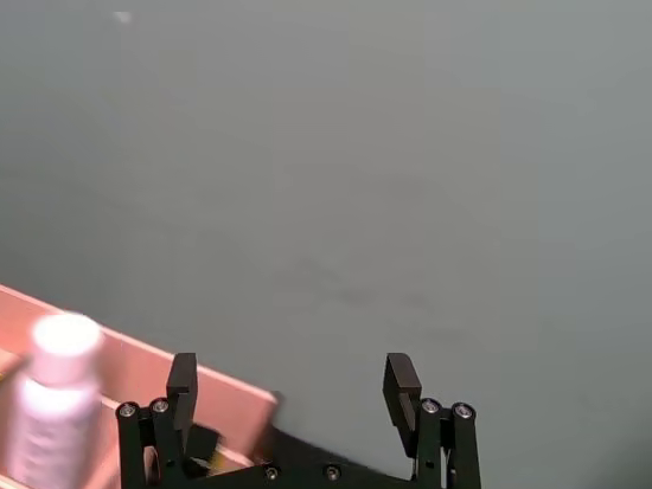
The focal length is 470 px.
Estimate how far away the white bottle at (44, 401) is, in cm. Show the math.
Real span ~ 4.3 cm
Edge pixels: (16, 396), (97, 413)
Span in the image = sqrt((97 - 16)**2 + (413 - 396)**2) = 83 px
Depth = focal length * real span / span in the image = 470 * 4.3 / 83 = 24.3 cm
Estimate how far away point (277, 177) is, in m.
0.445
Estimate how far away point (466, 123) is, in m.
0.396
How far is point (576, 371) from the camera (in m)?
0.425
